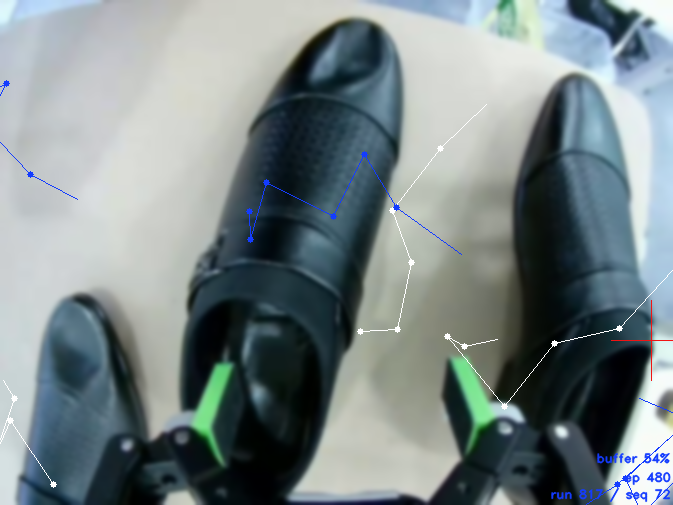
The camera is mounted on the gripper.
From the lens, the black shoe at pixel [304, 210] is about 160 mm away.
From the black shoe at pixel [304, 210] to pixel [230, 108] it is 114 mm.
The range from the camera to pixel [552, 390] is 152 mm.
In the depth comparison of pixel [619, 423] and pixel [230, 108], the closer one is pixel [619, 423].
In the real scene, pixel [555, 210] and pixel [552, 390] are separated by 97 mm, point to point.
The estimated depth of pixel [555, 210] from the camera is 187 mm.
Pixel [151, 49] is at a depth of 224 mm.
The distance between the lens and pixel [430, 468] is 240 mm.
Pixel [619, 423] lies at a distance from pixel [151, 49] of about 385 mm.
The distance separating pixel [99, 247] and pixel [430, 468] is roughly 282 mm.
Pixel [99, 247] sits 234 mm from the camera.
